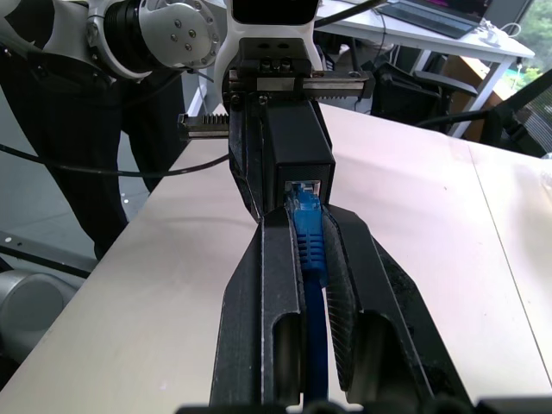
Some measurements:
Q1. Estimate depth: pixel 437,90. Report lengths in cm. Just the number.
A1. 111.1

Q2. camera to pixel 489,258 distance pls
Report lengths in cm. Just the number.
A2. 37.9

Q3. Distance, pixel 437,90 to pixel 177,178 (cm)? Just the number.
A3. 104.0

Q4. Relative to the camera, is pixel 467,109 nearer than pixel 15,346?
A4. nope

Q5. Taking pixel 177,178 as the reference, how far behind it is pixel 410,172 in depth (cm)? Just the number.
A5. 10.4

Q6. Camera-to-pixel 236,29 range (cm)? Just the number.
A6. 16.3

